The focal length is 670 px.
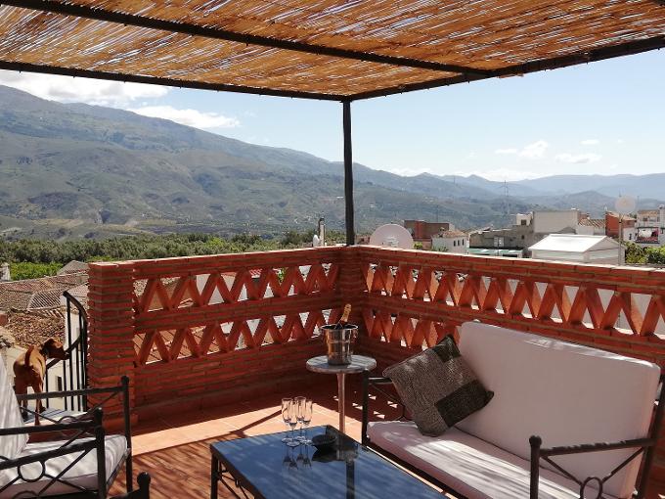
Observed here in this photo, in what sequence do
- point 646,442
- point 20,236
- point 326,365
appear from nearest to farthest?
point 646,442 < point 326,365 < point 20,236

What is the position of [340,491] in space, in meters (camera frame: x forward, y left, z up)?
(2.57, -0.03, -0.93)

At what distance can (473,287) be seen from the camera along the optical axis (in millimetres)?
4926

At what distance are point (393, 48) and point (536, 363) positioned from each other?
2242mm

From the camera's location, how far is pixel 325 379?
599 centimetres

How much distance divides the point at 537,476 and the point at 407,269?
326 cm

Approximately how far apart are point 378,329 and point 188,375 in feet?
5.59

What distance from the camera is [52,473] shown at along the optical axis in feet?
9.28

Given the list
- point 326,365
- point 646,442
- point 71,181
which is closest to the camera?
point 646,442

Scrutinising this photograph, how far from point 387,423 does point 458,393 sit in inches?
16.3

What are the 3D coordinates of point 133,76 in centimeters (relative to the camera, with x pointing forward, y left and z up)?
(495, 148, 128)

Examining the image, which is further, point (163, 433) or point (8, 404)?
point (163, 433)

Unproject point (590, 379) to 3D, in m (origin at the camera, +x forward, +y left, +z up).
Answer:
(2.93, -1.13, -0.57)

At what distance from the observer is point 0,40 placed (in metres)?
3.95

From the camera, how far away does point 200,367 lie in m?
5.36

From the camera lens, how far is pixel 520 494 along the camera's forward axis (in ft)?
8.68

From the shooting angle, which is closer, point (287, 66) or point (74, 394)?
point (74, 394)

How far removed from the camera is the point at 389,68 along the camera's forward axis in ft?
16.3

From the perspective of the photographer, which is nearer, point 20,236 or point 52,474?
point 52,474

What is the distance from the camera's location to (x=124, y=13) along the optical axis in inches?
139

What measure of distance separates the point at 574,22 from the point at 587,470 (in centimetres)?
237

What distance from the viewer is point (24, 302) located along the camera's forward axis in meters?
9.34

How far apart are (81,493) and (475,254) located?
10.4 ft
